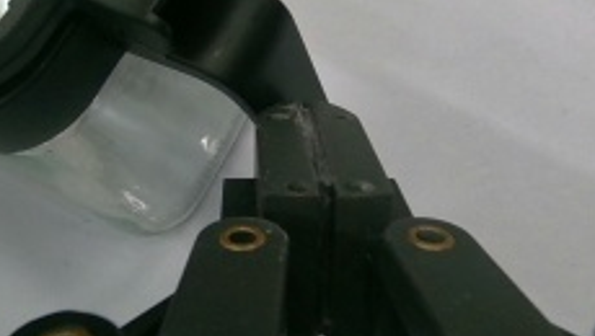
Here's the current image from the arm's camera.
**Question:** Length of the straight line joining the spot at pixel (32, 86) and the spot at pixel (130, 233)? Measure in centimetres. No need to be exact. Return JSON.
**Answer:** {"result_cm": 8}

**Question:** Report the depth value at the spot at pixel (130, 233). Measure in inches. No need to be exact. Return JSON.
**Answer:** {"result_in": 6}

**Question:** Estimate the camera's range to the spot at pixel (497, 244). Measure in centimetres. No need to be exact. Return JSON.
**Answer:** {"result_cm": 14}

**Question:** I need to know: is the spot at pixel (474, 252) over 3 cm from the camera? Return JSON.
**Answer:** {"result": true}

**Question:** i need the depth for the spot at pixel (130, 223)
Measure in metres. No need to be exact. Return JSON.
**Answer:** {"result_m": 0.16}

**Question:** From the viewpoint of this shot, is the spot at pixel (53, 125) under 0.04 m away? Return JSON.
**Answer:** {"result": false}

